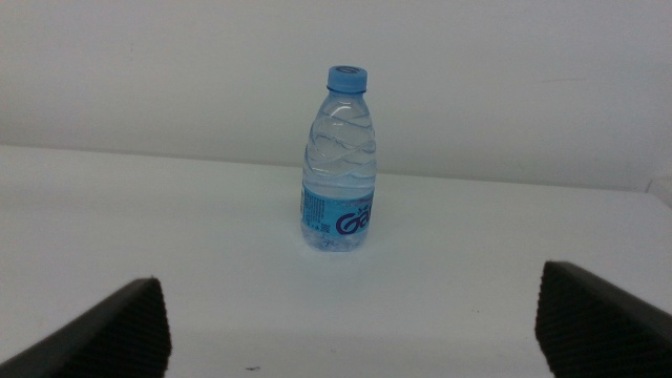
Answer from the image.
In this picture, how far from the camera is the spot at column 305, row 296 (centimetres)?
Approximately 39.3 cm.
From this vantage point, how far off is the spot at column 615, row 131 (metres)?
About 0.635 m from the camera.
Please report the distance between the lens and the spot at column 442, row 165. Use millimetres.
That's 657 mm.
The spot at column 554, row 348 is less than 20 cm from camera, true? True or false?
true
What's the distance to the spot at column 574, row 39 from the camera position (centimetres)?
The camera is 57.4 cm from the spot at column 574, row 39.
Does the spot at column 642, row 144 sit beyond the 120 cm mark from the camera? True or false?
false
